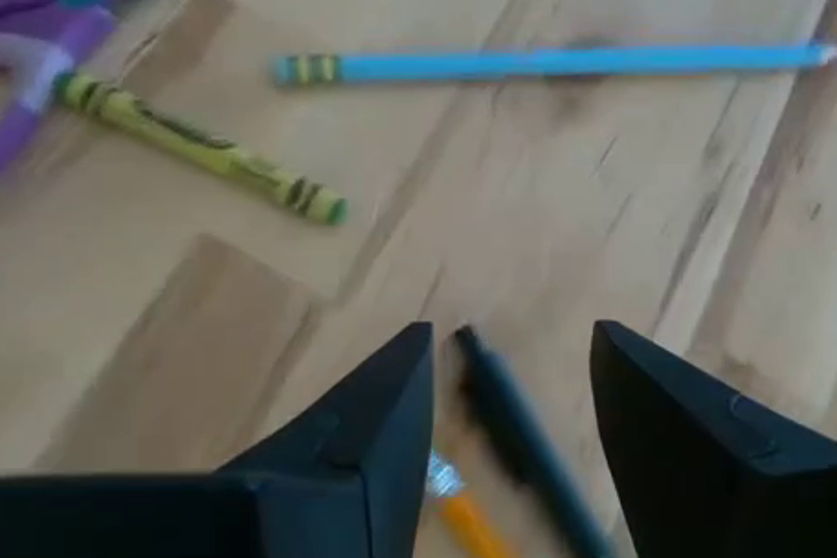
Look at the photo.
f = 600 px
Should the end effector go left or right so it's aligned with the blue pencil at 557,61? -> Pretty sure it's right.
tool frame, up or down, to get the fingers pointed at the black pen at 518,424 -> In gripper coordinates, the vertical direction toward the black pen at 518,424 is down.
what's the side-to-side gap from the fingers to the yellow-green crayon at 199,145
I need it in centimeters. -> Roughly 8.1 cm left.
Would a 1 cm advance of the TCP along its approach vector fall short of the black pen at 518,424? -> yes
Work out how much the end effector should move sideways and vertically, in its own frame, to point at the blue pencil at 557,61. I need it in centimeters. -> Aligning the claw with the blue pencil at 557,61 in the gripper frame takes 2.1 cm right and 4.3 cm up.
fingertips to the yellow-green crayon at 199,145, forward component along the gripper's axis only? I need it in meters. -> Approximately 0.066 m.
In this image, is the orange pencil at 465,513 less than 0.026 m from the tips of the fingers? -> no
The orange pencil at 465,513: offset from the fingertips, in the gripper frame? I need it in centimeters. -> You'd move 0.8 cm left, 5.8 cm down and 1.8 cm forward.
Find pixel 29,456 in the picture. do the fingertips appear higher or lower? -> The fingertips are higher in the picture.
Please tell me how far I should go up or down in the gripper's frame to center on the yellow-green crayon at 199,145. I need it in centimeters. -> Move 2.3 cm up.
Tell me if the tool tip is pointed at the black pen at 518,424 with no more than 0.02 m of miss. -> no
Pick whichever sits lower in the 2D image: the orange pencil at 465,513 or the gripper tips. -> The orange pencil at 465,513 is lower in the 2D image.
